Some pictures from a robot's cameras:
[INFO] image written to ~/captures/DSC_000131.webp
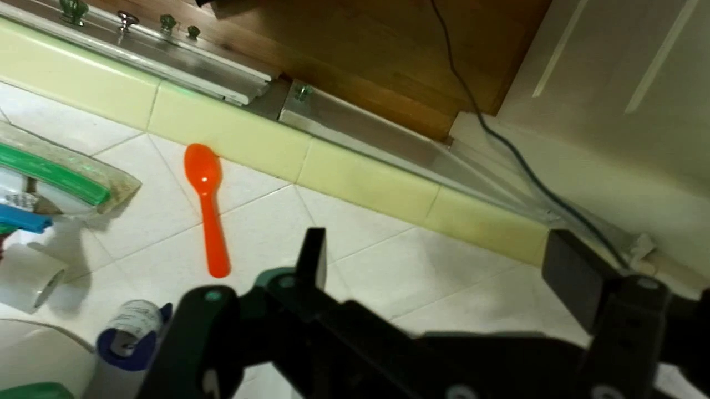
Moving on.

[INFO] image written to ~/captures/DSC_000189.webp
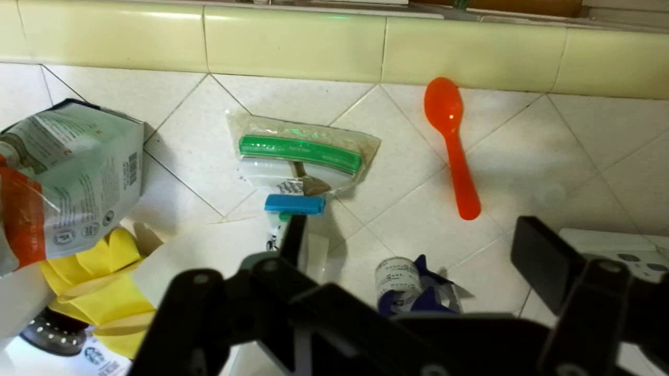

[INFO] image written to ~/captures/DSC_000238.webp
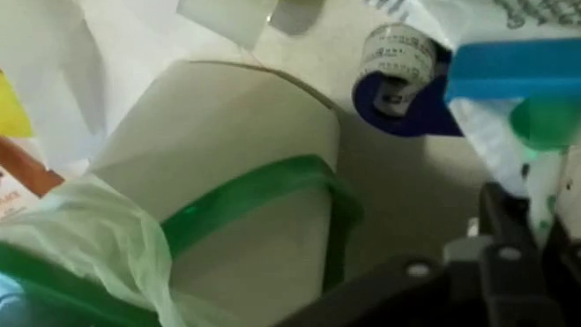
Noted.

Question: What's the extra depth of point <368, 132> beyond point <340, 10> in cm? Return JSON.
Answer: {"result_cm": 7.5}

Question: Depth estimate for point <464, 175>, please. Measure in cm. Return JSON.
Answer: {"result_cm": 51.2}

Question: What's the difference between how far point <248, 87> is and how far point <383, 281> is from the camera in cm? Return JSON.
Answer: {"result_cm": 33.4}

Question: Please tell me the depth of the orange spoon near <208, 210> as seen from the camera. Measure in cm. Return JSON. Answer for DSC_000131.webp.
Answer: {"result_cm": 43.5}

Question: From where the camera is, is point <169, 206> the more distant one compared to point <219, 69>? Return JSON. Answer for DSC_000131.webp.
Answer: {"result": false}

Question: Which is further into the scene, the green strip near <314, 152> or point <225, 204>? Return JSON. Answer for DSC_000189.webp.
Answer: {"result": "point <225, 204>"}

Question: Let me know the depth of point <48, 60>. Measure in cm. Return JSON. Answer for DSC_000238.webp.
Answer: {"result_cm": 46.2}

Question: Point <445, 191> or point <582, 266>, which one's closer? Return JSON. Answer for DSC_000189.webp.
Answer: {"result": "point <582, 266>"}

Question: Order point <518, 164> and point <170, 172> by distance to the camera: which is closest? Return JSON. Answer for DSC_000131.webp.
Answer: {"result": "point <170, 172>"}

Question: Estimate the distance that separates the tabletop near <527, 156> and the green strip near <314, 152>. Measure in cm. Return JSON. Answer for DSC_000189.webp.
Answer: {"result_cm": 21.1}

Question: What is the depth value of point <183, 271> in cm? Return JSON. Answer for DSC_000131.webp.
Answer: {"result_cm": 46.4}

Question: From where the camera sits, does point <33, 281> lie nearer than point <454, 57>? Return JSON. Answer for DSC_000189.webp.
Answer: {"result": false}

